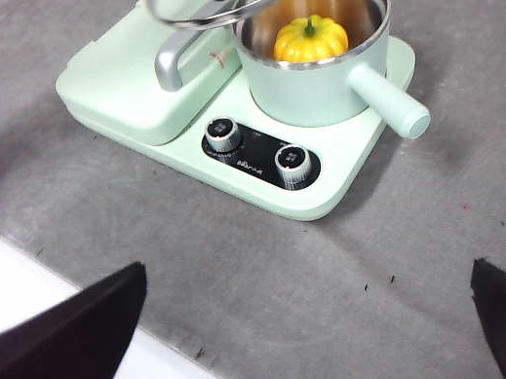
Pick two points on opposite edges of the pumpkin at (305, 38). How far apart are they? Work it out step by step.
Actual size ≈ 7.9 cm
Endpoints: (275, 38), (348, 38)
Size in the image = 348 − 275 = 73 px
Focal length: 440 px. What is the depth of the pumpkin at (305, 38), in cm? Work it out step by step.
Distance = focal length × actual size ÷ size in the image = 440 × 7.9 ÷ 73 = 47.6 cm
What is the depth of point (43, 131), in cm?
57.8
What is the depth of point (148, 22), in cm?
54.1
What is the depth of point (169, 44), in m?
0.451
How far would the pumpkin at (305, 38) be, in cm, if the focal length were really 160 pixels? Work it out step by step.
Distance = focal length × actual size ÷ size in the image = 160 × 7.9 ÷ 73 = 17.3 cm
